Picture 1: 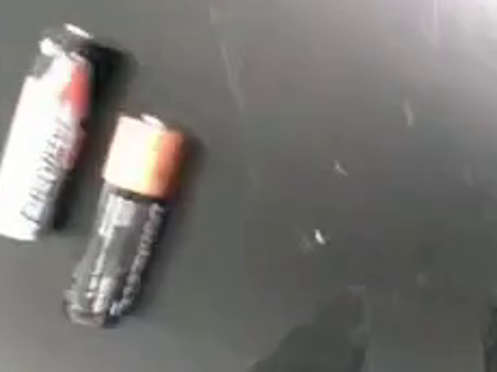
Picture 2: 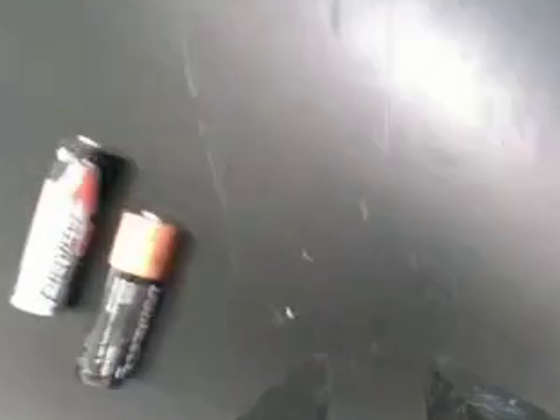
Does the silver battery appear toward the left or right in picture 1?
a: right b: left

b

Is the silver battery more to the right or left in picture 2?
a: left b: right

a

